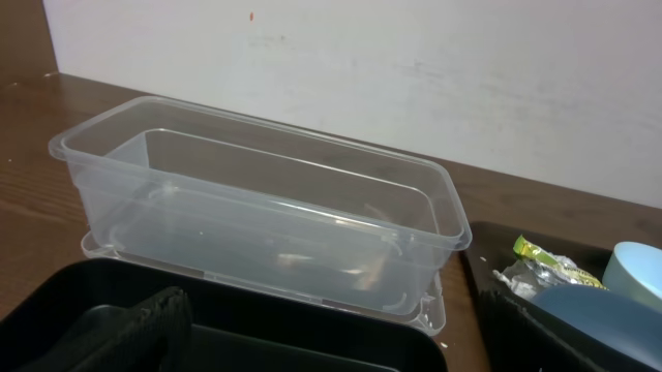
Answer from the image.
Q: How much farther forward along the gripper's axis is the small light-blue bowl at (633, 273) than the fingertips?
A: 19 cm
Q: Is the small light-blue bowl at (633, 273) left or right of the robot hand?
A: right
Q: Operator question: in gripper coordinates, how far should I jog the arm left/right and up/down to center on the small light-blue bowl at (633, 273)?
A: 30 cm to the right and 15 cm down
